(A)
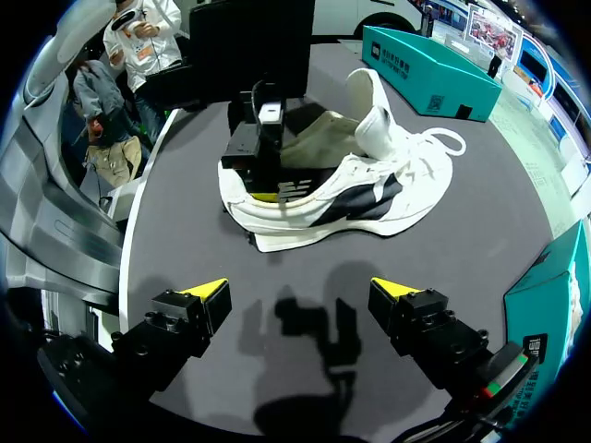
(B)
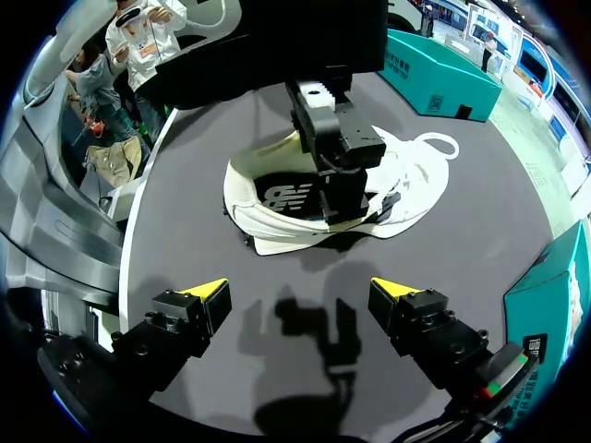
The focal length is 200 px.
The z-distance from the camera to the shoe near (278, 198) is twenty-one centimetres.
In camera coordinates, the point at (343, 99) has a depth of eight centimetres.
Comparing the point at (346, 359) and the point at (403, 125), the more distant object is the point at (403, 125).
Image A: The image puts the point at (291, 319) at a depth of twenty centimetres.
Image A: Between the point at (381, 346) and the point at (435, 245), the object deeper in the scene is the point at (435, 245).
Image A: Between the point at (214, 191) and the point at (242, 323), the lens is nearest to the point at (242, 323).
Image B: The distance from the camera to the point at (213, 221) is twenty-six centimetres.
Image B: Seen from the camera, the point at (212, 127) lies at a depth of thirty-seven centimetres.
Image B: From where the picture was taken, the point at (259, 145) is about thirty-three centimetres away.
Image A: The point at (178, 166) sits thirty-three centimetres from the camera.
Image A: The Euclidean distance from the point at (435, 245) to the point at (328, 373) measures twenty-one centimetres.
